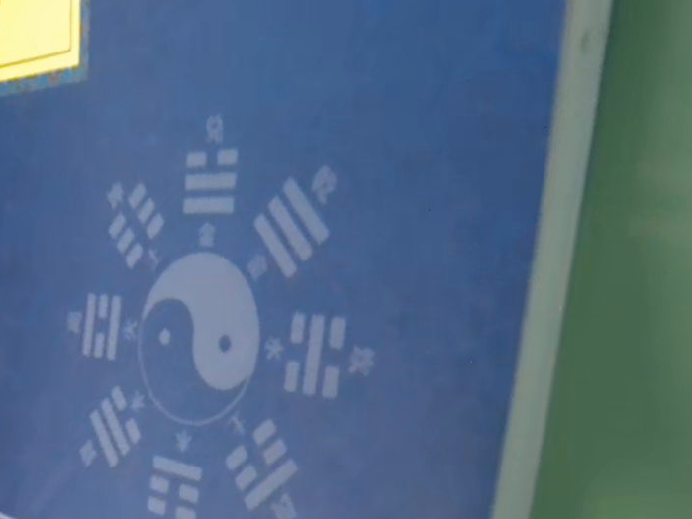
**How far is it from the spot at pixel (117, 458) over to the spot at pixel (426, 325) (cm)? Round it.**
Just about 6 centimetres.

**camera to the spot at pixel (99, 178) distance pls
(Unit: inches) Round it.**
Estimated at 5 inches.

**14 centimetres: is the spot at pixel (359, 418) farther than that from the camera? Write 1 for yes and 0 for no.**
0

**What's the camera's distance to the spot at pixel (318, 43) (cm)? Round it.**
I'd estimate 10 centimetres.

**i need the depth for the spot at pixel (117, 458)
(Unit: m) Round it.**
0.10 metres from the camera.

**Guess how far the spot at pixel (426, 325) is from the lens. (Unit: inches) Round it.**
Its depth is about 3 inches.

